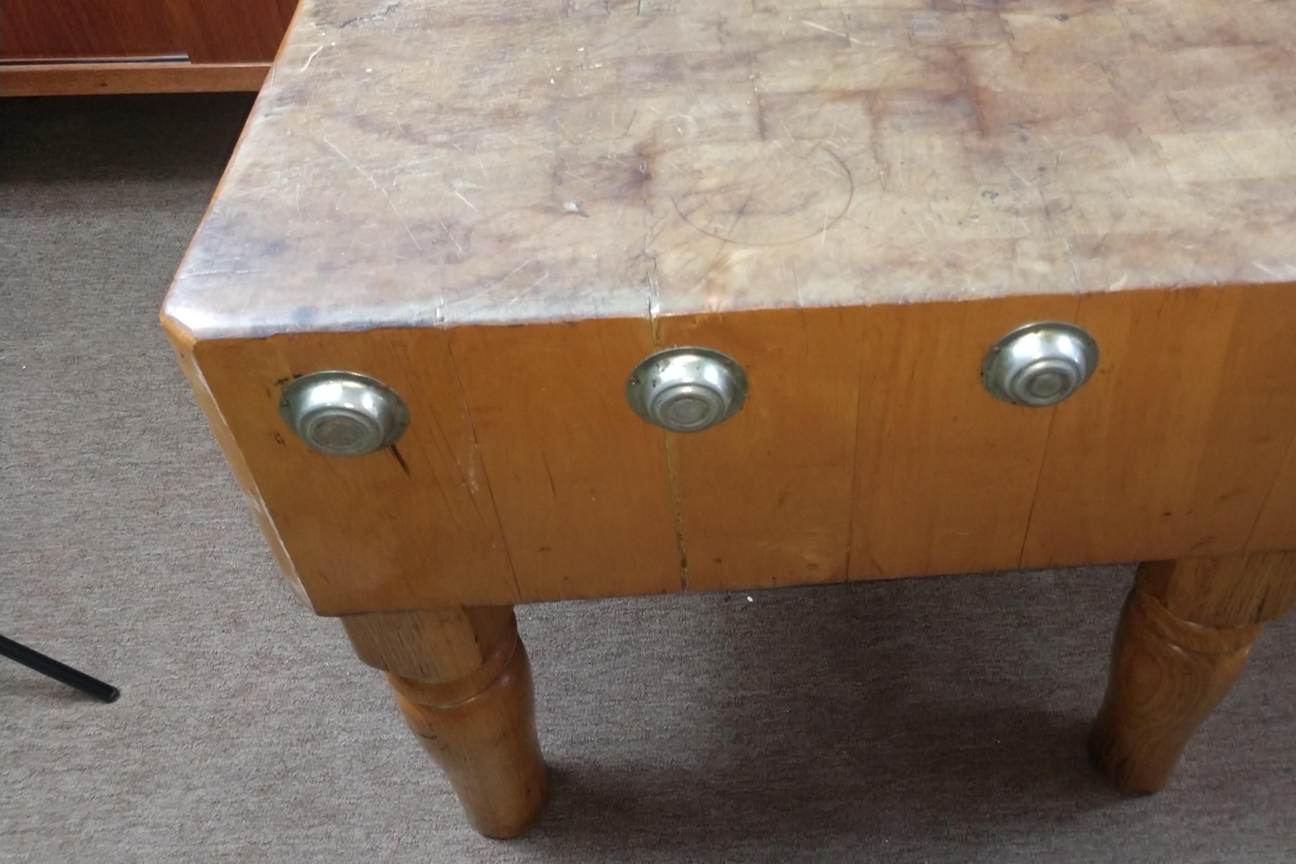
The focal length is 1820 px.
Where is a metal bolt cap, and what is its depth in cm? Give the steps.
Position in the image: (343, 412)
Opposite edges: (279, 401), (410, 424)
Apparent span = sqrt((410 - 279)^2 + (424 - 401)^2) = 133 px
True span: about 6.4 cm
Distance from the camera = focal length * true span / apparent span = 1820 * 6.4 / 133 = 87.6 cm
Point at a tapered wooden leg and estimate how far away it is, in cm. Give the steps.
Position in the image: (1185, 654)
Opposite edges: (1105, 775), (1256, 555)
Apparent span = sqrt((1256 - 1105)^2 + (775 - 555)^2) = 267 px
True span: about 16.8 cm
Distance from the camera = focal length * true span / apparent span = 1820 * 16.8 / 267 = 114.5 cm
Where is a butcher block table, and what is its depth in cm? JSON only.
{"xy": [816, 230], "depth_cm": 90.5}
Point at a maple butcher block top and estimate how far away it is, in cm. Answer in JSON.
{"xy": [800, 67], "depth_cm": 100.3}
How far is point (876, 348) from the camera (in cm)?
89.1
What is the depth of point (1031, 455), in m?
0.953
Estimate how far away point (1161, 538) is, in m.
1.008
